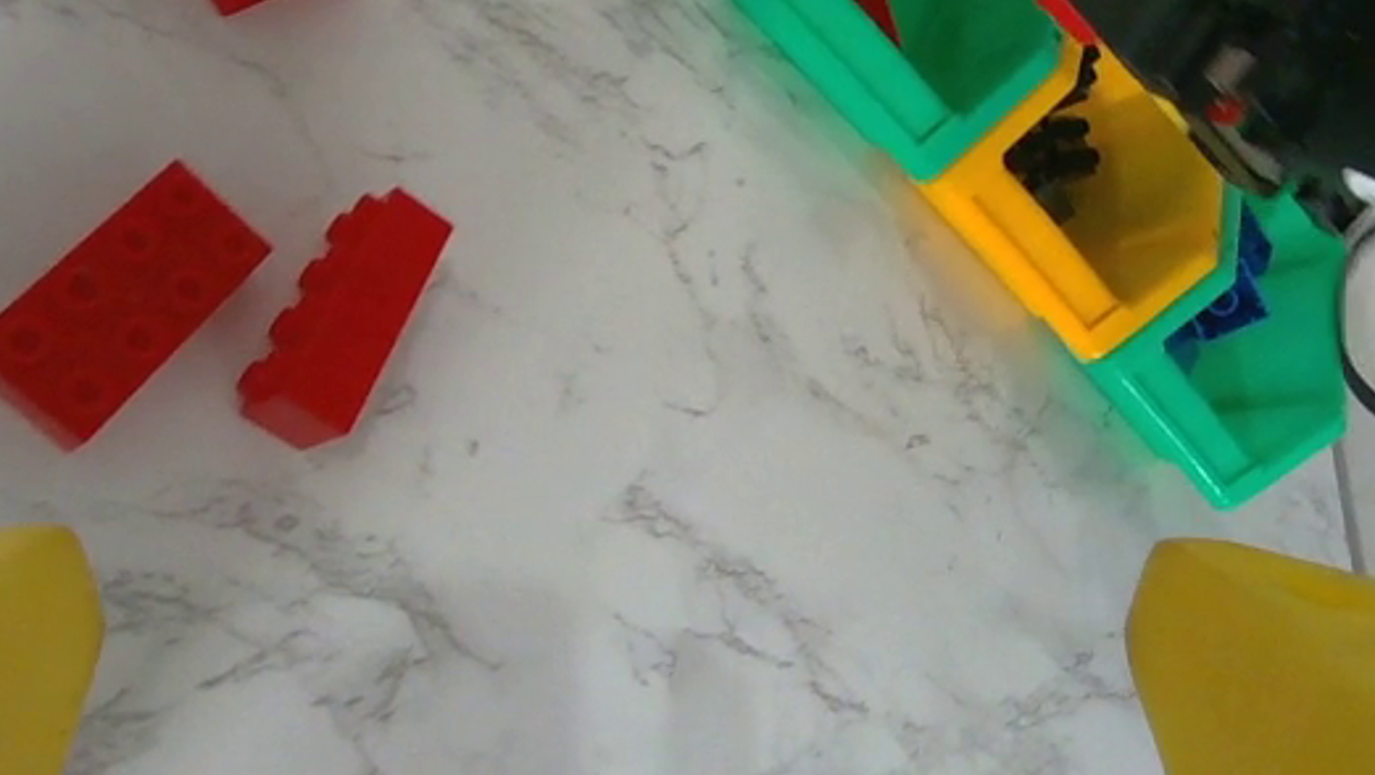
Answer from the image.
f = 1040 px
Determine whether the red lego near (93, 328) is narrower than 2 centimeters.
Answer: nope
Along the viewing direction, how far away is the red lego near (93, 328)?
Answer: Estimated at 22.3 centimeters.
